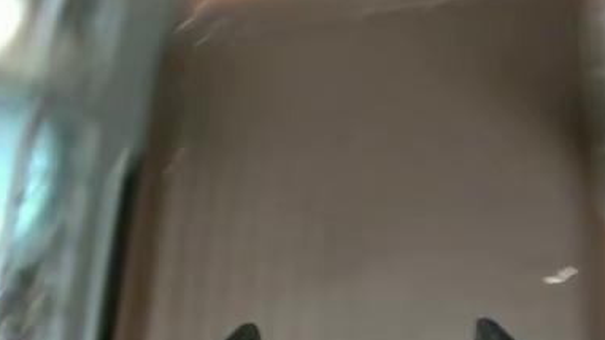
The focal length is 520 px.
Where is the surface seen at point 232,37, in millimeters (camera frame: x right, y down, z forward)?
(-51, -99, 393)

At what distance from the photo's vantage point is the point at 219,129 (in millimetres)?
376

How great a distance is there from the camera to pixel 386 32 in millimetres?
341

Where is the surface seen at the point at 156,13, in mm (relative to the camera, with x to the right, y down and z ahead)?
(-108, -118, 403)

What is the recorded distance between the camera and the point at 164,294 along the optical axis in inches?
14.19

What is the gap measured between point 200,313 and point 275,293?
0.181ft

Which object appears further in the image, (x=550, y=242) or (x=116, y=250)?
(x=116, y=250)

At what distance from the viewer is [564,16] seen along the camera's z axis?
293mm

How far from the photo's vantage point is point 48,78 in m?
0.323

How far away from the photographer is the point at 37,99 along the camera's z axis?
0.316 m

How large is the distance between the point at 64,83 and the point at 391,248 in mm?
223

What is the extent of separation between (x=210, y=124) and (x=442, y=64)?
0.169 meters

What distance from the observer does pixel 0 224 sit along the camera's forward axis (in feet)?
0.968

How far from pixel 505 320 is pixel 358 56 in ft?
0.623

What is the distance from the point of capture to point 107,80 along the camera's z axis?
1.181 ft

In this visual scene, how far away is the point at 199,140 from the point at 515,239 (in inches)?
8.91

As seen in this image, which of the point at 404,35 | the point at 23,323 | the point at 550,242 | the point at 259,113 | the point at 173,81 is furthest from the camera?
the point at 173,81

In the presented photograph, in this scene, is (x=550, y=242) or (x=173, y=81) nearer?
(x=550, y=242)

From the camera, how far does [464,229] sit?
28.9 cm

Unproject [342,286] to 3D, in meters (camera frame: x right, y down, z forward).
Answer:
(0.025, 0.071, 0.310)

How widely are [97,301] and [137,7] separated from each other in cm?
20.5

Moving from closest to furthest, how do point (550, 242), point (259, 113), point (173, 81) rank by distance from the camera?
point (550, 242)
point (259, 113)
point (173, 81)

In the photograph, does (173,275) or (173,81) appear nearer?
(173,275)
